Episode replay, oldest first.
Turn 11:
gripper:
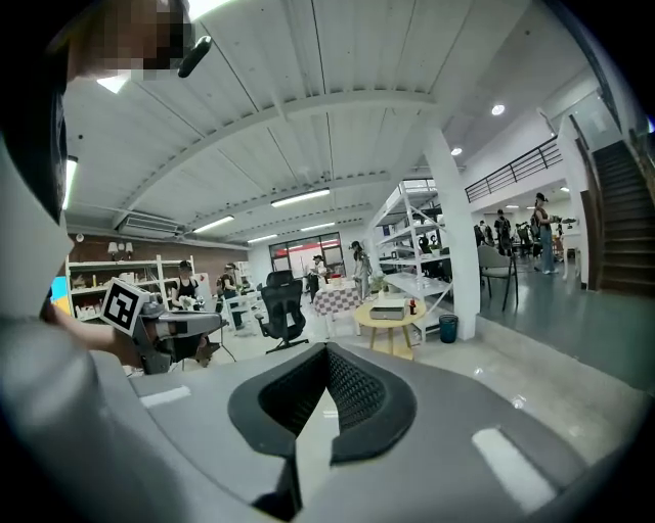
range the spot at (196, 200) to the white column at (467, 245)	14.7 ft
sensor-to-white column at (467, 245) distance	4.5 ft
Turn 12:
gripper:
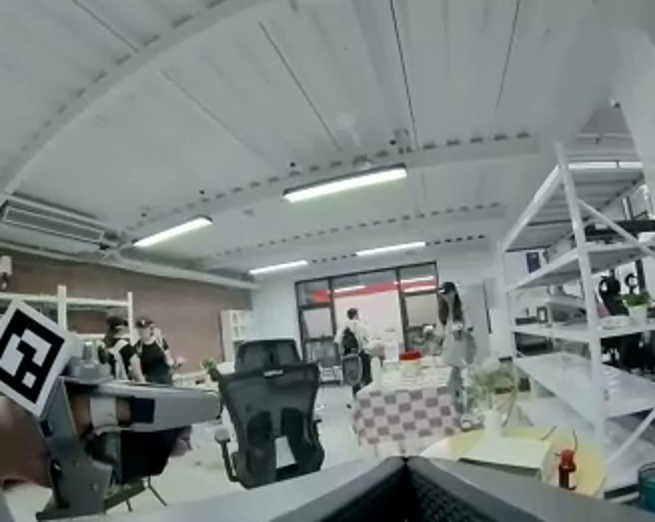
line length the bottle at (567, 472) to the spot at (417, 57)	7.6 ft
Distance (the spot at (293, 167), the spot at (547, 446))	10.3 ft
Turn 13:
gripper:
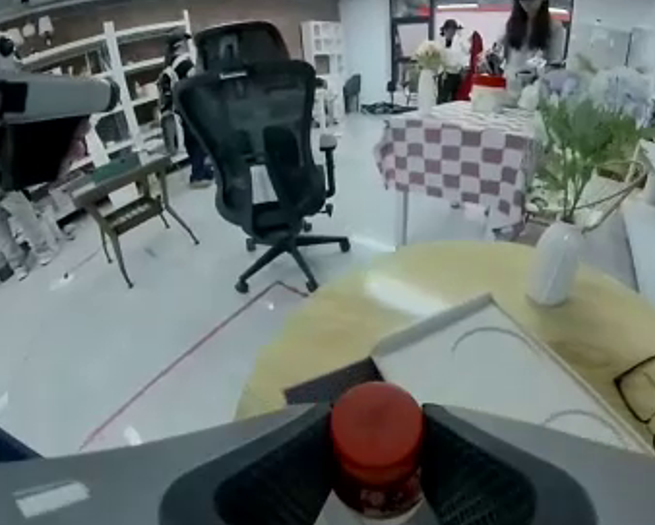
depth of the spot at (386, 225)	6.4 ft
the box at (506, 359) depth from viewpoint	0.7 ft
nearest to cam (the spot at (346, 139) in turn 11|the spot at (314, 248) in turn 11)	the spot at (346, 139) in turn 11
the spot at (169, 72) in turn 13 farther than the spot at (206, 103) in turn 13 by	5.5 ft
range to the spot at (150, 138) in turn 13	10.5 ft
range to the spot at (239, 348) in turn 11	7.4 ft
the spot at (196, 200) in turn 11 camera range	8.1 ft
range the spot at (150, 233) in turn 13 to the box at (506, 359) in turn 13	8.8 ft
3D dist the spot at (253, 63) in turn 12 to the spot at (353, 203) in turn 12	8.0 ft
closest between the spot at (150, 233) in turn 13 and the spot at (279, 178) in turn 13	the spot at (279, 178) in turn 13
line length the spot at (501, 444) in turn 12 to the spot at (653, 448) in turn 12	5.0 ft
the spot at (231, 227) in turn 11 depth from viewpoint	14.2 ft
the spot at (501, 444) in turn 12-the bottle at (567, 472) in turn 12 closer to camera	the bottle at (567, 472) in turn 12
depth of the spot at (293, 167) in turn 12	10.4 ft
